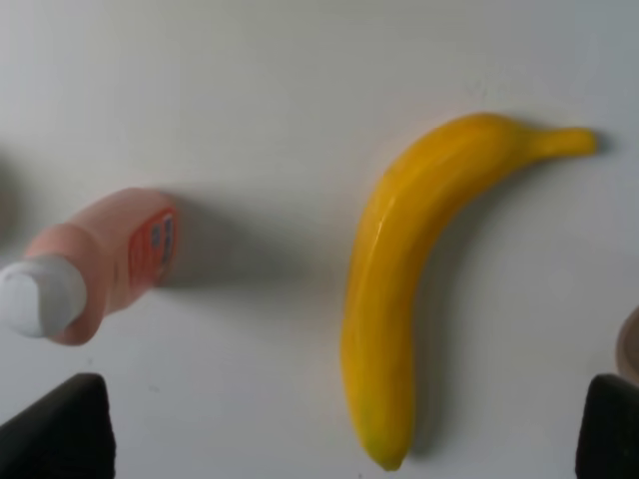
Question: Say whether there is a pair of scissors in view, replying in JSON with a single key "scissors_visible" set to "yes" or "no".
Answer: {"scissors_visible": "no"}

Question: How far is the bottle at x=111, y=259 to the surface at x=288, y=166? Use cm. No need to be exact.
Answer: About 10 cm.

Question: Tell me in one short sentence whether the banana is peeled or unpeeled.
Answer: The banana is unpeeled.

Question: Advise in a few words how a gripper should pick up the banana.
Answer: Grip gently across its middle.

